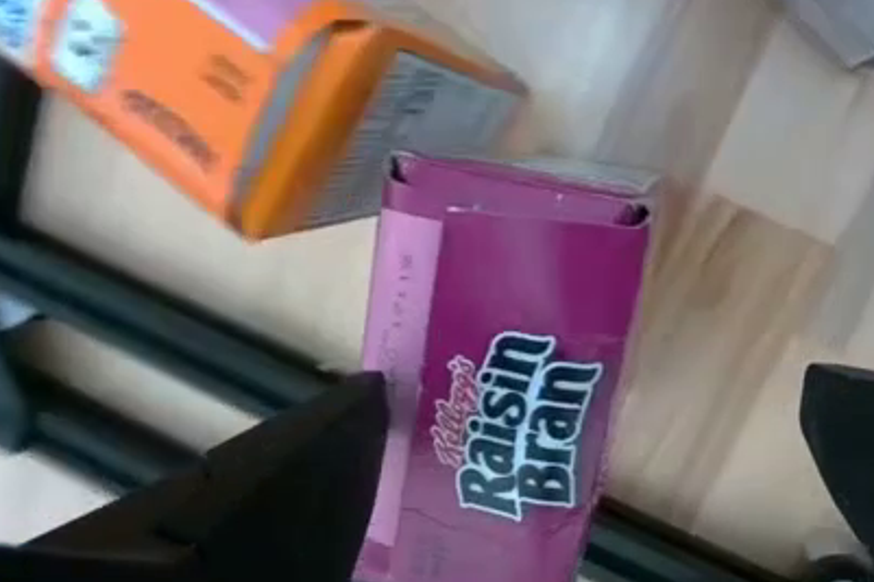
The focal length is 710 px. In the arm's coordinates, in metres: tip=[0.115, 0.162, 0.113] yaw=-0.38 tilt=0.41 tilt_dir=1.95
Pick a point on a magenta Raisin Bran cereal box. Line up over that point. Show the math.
Magenta Raisin Bran cereal box: pixel (508, 240)
Going straight down, the gripper lands at: (592, 401)
Offset right in the image ≈ -0.011 m
Offset up in the image ≈ 0.025 m
Image right, in the arm's axes = (cos(yaw), sin(yaw)) = (cos(-0.38), sin(-0.38)) = (0.929, -0.371)
Image up, in the arm's axes = (-sin(yaw), cos(yaw)) = (0.371, 0.929)
Move = offset right × image right + offset up × image up = -0.011 × (0.929, -0.371) + 0.025 × (0.371, 0.929) = (-0.001, 0.027) m
Goal = tip + move = (0.115, 0.162) + (-0.001, 0.027) = (0.114, 0.189) m
Length of the move = √((-0.001)² + 0.027²) = 0.027 m
Lined up already (within 0.02 m)? 0.027 ≥ 0.02, so no
